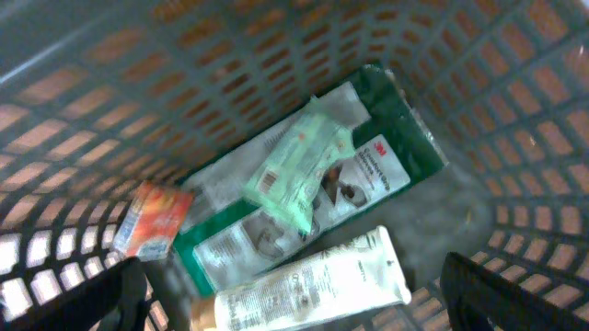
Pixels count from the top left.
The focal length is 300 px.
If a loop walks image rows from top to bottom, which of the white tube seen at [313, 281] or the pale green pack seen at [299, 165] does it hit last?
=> The white tube
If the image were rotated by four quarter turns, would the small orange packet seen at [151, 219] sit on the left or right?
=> Left
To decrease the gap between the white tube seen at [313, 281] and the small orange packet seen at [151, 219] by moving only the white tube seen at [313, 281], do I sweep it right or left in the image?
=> Left
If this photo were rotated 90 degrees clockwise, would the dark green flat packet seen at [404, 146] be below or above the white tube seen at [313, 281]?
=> Below
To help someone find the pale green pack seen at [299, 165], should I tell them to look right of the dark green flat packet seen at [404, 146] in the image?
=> No
